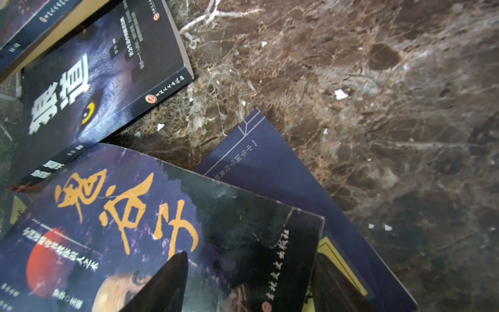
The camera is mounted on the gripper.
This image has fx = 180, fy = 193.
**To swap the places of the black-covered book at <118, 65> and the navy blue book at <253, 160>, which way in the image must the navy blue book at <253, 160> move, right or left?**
left

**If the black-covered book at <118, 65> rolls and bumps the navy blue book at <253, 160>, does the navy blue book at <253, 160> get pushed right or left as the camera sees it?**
right

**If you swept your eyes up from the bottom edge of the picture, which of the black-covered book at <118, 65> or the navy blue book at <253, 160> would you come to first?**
the navy blue book

